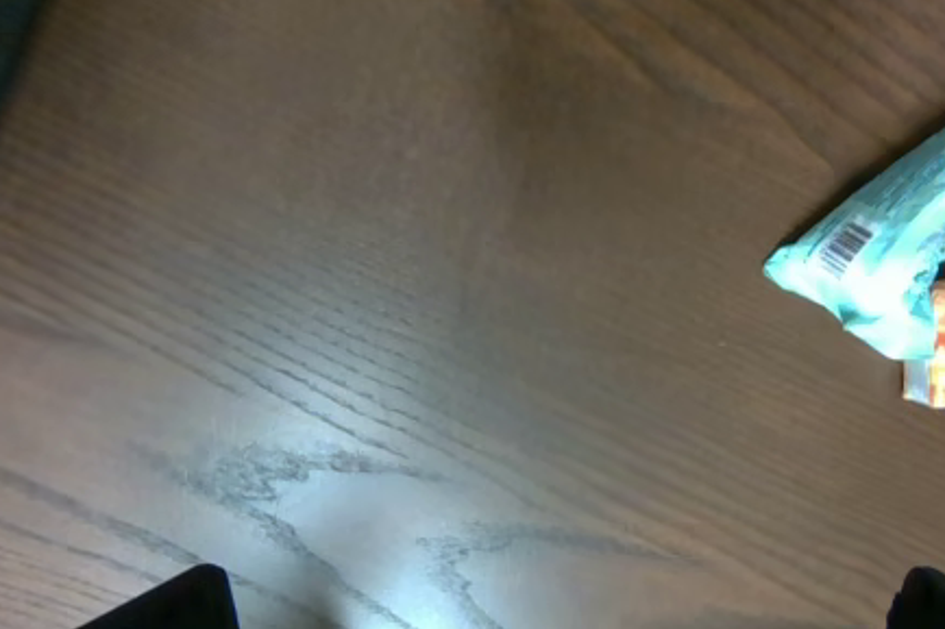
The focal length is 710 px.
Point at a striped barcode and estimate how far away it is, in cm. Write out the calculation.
Position in the image: (852, 236)
Edges: (826, 269), (861, 225)
Size in pixels = √((861 − 826)² + (269 − 225)²) = 56 px
True size ≈ 2.2 cm
Depth = focal length × true size ÷ size in pixels = 710 × 2.2 ÷ 56 = 27.9 cm
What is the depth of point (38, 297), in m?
0.27
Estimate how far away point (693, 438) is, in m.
0.31
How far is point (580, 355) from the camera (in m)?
0.30
